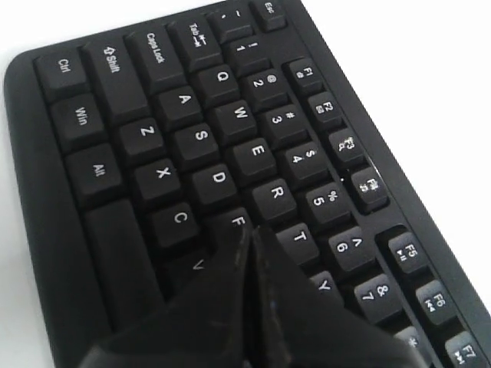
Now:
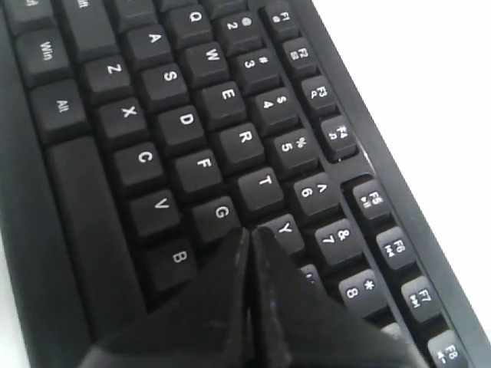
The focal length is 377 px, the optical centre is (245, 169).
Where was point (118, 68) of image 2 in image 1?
[151, 130]
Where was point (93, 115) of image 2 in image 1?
[128, 177]
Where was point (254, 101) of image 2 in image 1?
[283, 156]
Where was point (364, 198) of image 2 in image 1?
[400, 252]
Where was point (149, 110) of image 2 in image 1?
[182, 169]
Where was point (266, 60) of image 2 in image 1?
[293, 115]
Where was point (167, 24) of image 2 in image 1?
[196, 84]
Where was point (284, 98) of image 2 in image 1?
[312, 152]
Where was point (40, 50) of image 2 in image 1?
[75, 115]
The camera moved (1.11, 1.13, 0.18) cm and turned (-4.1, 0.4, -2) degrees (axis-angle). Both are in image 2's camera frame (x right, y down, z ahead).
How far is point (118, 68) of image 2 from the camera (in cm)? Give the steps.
In image 1: (151, 130)
Lens distortion: small
With the camera's turn undone = (151, 130) rotated by (4.1, -0.4, 2) degrees = (149, 99)
Shift in x = 149 - 118 = 31 px
Pixels from centre = 149 - 245 = -96 px
Depth = (focal length · move right - pixels from centre · move ahead) / shift = (377 · 1.11 - (-96) · 0.18) / 31 = (418.47 - (-17.28)) / 31 = 435.75 / 31 = 14.1 cm
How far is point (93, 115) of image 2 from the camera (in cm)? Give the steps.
In image 1: (128, 177)
Lens distortion: small
With the camera's turn undone = (128, 177) rotated by (4.1, -0.4, 2) degrees = (125, 146)
Shift in x = 125 - 93 = 32 px
Pixels from centre = 125 - 245 = -120 px
Depth = (focal length · move right - pixels from centre · move ahead) / shift = (377 · 1.11 - (-120) · 0.18) / 32 = (418.47 - (-21.6)) / 32 = 440.07 / 32 = 13.8 cm
